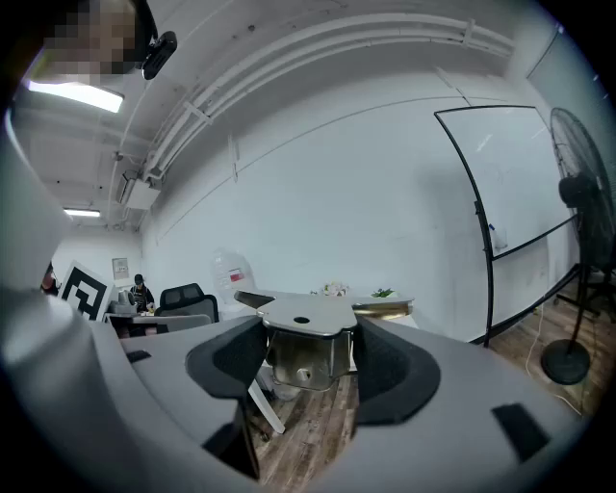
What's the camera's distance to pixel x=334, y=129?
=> 1064 mm or so.
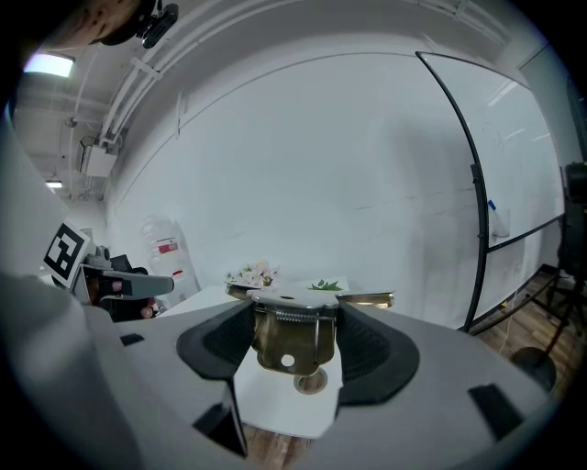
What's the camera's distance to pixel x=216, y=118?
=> 785 mm or so.
